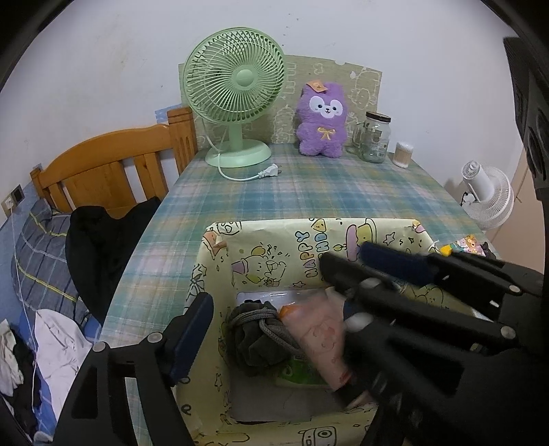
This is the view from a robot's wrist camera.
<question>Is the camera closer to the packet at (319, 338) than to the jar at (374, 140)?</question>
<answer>yes</answer>
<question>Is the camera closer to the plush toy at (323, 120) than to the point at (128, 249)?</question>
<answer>yes</answer>
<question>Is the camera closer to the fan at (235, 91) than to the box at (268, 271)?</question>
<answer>no</answer>
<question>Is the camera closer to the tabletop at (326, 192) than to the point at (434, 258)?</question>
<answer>no</answer>
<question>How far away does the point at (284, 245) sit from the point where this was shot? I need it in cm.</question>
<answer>17.3 centimeters</answer>
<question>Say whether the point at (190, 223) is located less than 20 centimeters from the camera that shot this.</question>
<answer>no</answer>
